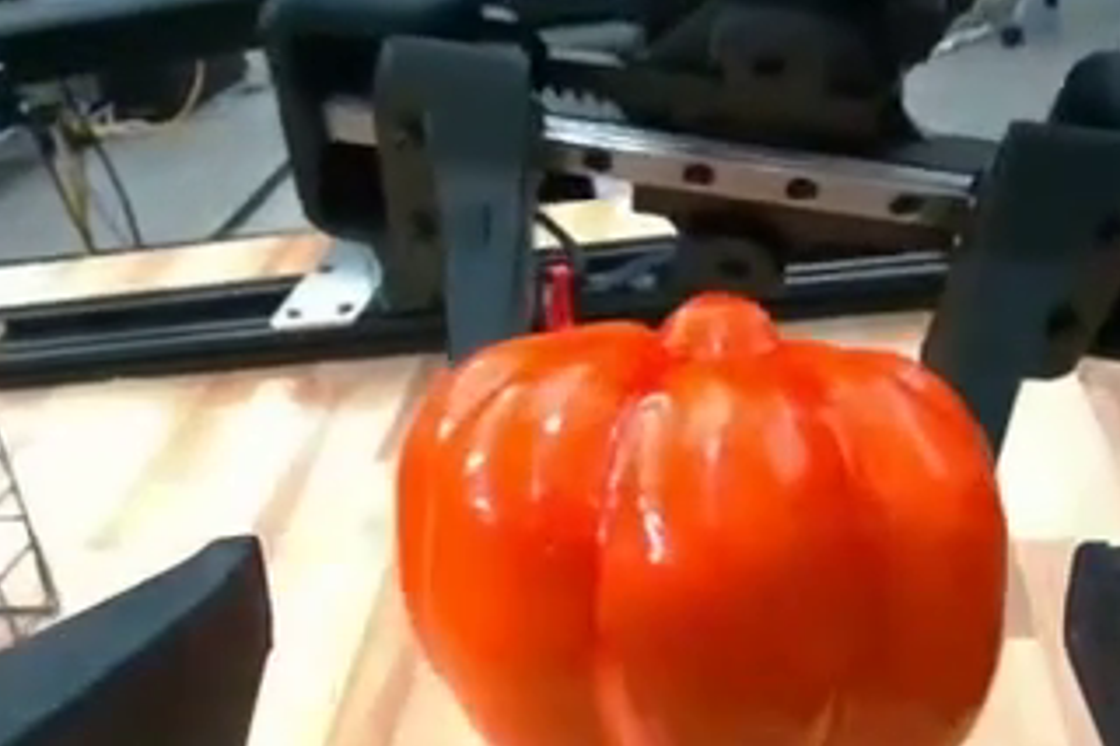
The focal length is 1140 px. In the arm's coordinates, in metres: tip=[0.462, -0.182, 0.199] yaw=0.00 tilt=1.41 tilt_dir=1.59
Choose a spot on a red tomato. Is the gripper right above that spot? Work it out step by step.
Red tomato: pixel (705, 565)
Going straight down, the gripper lands at: (689, 727)
Offset right in the picture: about 0.003 m
Offset up in the picture: about 0.009 m
Picture right, in the arm's axes = (cos(yaw), sin(yaw)) = (cos(0.00), sin(0.00)) = (1.000, 0.000)
Picture up, in the arm's axes = (-sin(yaw), cos(yaw)) = (0.000, 1.000)
Move = offset right * picture right + offset up * picture up = 0.003 * (1.000, 0.000) + 0.009 * (0.000, 1.000) = (0.003, 0.009) m
Goal = tip + move = (0.462, -0.182) + (0.003, 0.009) = (0.465, -0.173) m
Distance to move = sqrt(0.003^2 + 0.009^2) = 0.009 m
Lined up (within 0.02 m)? 0.009 < 0.02, so yes
